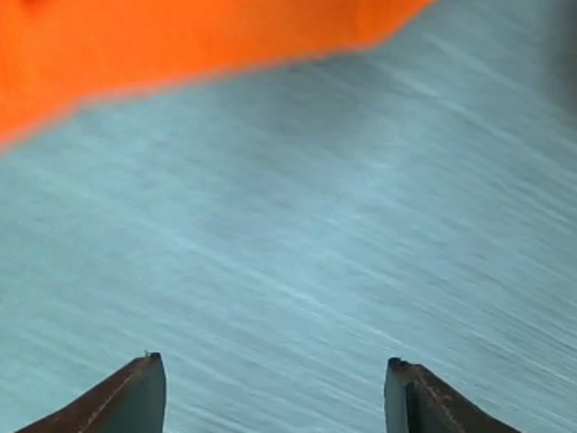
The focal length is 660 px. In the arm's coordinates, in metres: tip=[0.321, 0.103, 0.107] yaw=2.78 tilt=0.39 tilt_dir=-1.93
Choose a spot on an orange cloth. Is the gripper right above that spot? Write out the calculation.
Orange cloth: at (27, 7)
Spot straight below the gripper: (282, 224)
Offset right in the image ≈ -0.069 m
Offset up in the image ≈ 0.071 m
Image right, in the arm's axes = (cos(yaw), sin(yaw)) = (cos(2.78), sin(2.78)) = (-0.935, 0.354)
Image up, in the arm's axes = (-sin(yaw), cos(yaw)) = (-0.354, -0.935)
Move = offset right · image right + offset up · image up = -0.069 · (-0.935, 0.354) + 0.071 · (-0.354, -0.935) = (0.039, -0.091) m
Goal = tip + move = (0.321, 0.103) + (0.039, -0.091) = (0.360, 0.012) m
Distance to move = √(0.039² + (-0.091)²) = 0.099 m
Lined up (within 0.02 m)? 0.099 ≥ 0.02, so no
